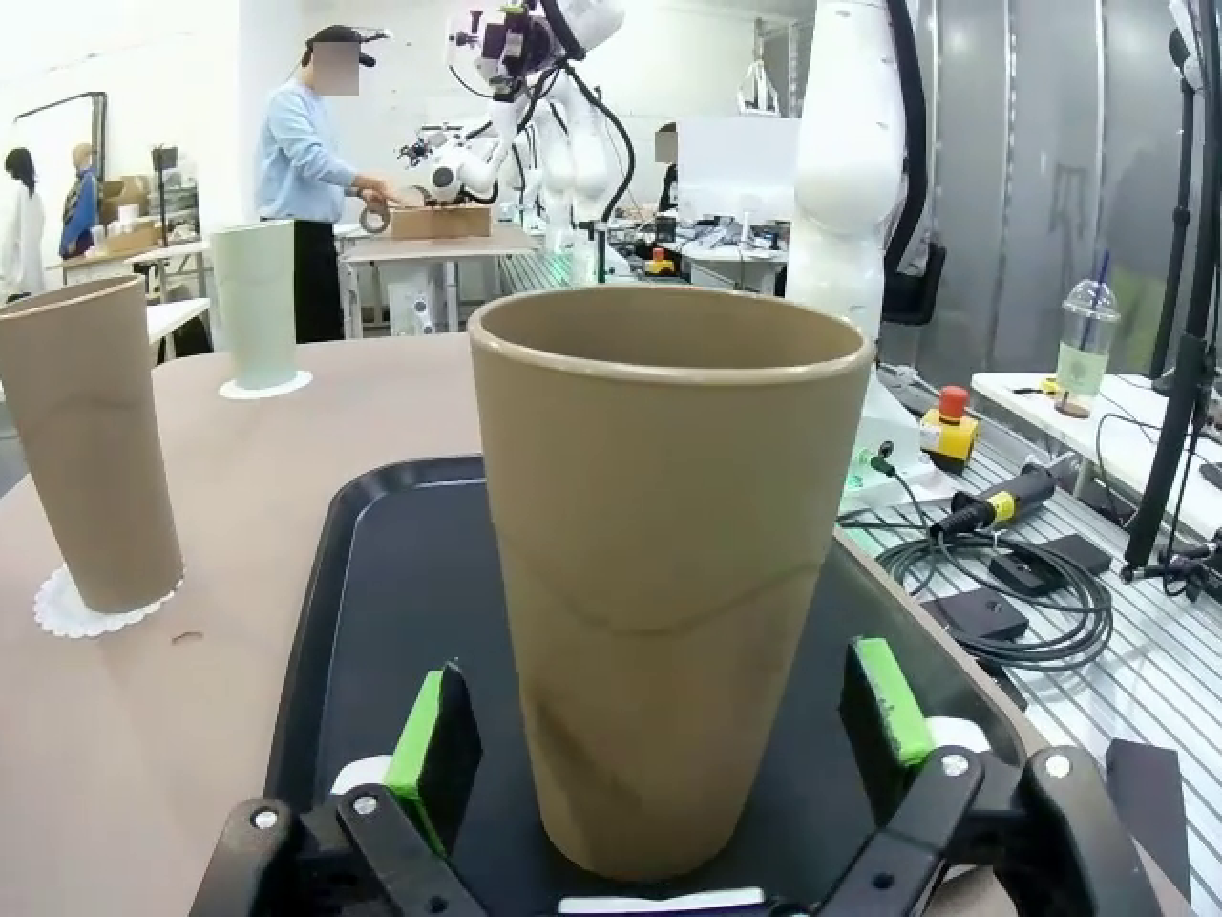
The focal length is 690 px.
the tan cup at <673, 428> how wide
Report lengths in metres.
0.070 m
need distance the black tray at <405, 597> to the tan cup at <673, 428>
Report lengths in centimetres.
23.8 cm
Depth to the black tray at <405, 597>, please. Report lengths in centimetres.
31.4 cm
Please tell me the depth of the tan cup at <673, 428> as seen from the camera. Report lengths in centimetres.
11.3 cm
